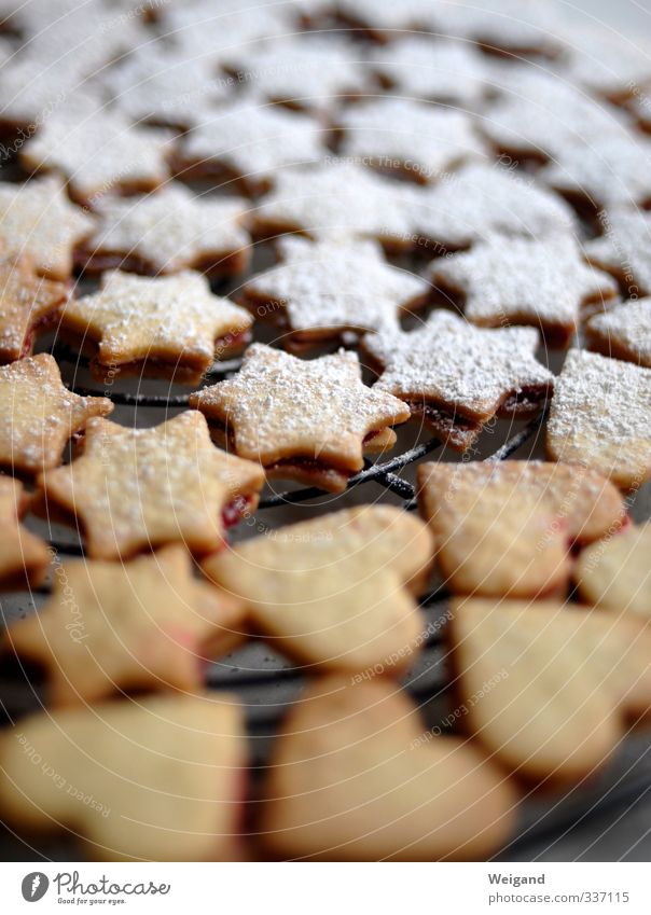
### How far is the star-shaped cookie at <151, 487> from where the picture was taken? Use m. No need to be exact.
0.29 metres.

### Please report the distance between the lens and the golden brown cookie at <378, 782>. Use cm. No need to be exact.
25 centimetres.

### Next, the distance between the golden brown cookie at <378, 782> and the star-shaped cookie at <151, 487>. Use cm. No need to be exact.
8 centimetres.

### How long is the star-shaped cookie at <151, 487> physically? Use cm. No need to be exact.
5 centimetres.

